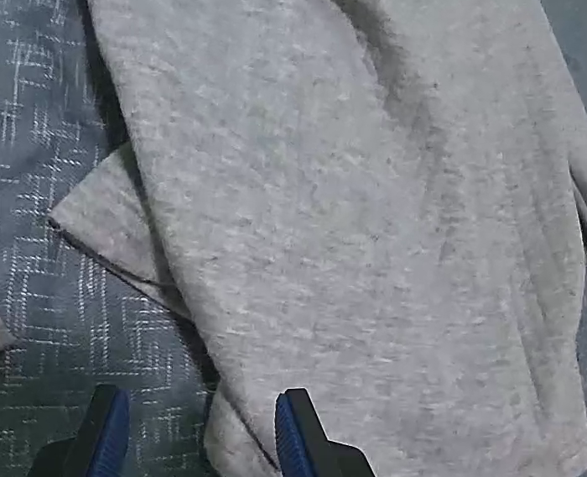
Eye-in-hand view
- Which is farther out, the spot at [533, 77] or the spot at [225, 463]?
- The spot at [533, 77]
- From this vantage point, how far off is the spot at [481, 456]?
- 24.0 cm
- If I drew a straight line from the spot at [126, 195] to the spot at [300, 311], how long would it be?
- 7.5 cm
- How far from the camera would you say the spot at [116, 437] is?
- 9.6 cm
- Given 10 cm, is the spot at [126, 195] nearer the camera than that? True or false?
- False
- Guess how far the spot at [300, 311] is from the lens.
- 18.5 cm
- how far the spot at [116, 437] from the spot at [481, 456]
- 21.1 cm
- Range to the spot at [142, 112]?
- 16.3 cm
